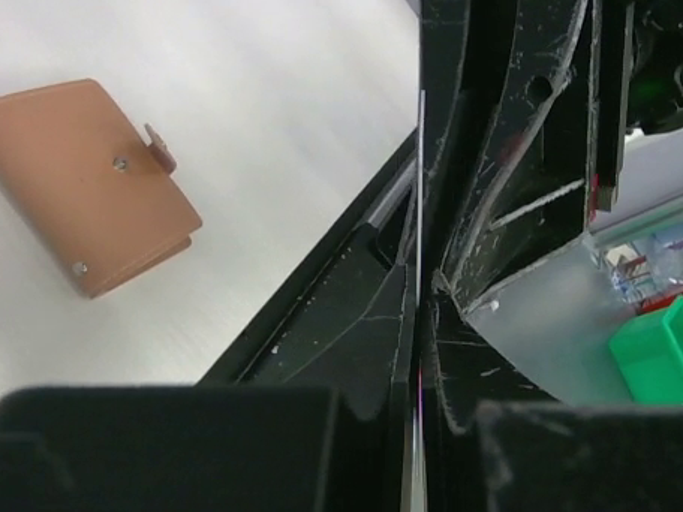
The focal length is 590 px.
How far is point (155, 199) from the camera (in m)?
0.324
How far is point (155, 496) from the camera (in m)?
0.031
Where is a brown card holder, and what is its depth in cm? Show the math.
Pixel: (63, 148)
Edge pixels: (29, 91), (156, 263)
Size in pixels = √((156 − 29)² + (263 − 91)²) = 214 px
True size ≈ 10.6 cm
Distance from the camera = focal length × true size / size in pixels = 590 × 10.6 / 214 = 29.2 cm
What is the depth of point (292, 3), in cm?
52.7
